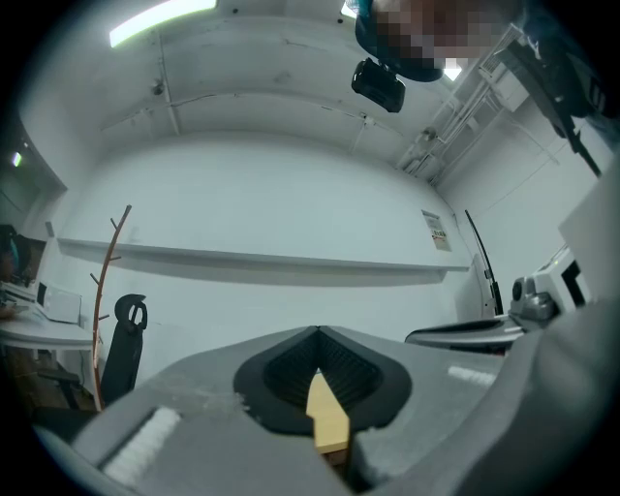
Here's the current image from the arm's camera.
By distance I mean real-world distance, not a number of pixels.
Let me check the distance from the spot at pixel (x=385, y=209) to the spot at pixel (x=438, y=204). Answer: Around 1.289 m, point to point.
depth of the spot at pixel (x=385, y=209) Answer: Its depth is about 1.296 m.
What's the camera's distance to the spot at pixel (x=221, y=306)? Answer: 0.784 m or so.
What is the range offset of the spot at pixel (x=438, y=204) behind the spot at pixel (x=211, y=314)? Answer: It's 0.982 m farther away.
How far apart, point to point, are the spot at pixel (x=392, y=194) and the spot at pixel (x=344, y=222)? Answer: I'd say 0.853 m.
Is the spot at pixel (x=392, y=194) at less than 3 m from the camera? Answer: yes
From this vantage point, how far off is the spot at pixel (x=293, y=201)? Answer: Estimated at 1.072 m.
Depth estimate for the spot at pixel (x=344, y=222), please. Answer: About 1.100 m from the camera.
